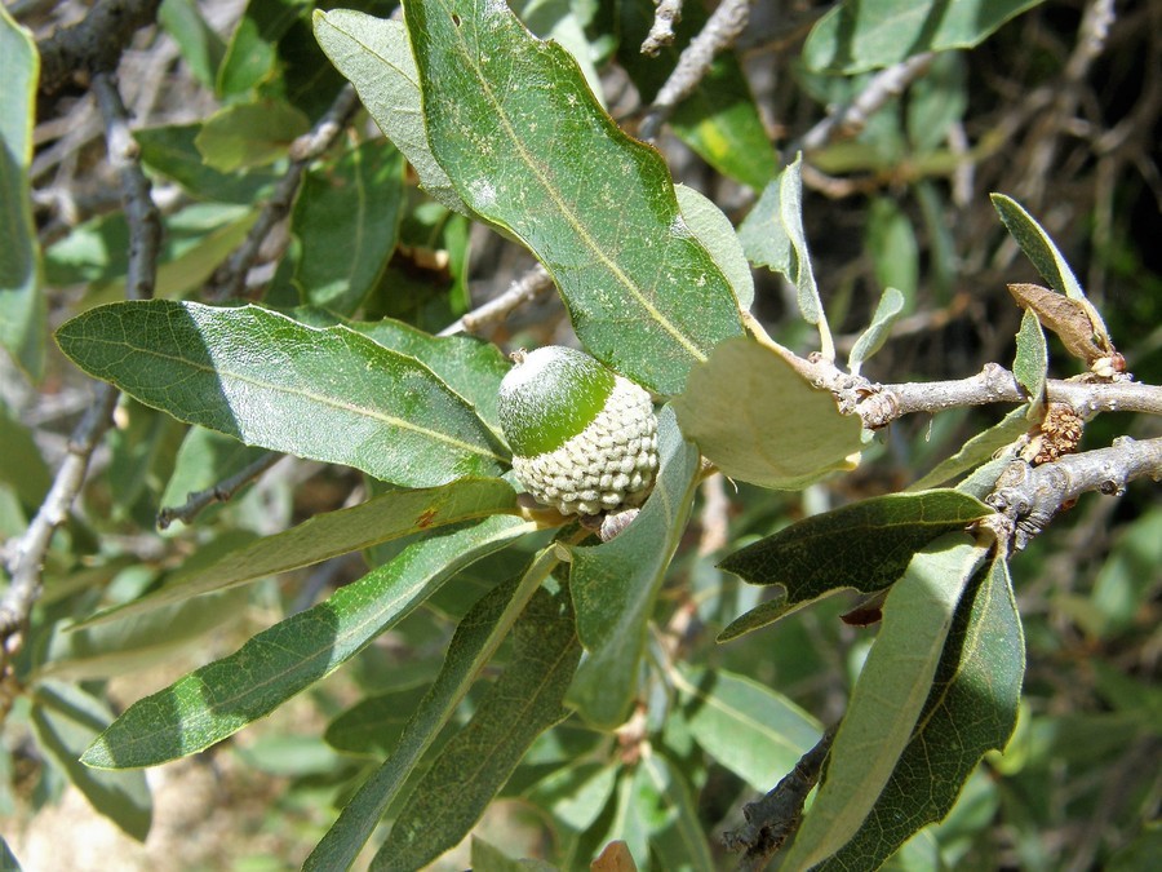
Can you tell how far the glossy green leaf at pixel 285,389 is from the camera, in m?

0.154

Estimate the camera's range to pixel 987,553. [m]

0.148

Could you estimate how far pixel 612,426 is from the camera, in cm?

15.4

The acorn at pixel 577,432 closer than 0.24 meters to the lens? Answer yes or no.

Yes

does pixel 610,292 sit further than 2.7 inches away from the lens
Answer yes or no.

Yes

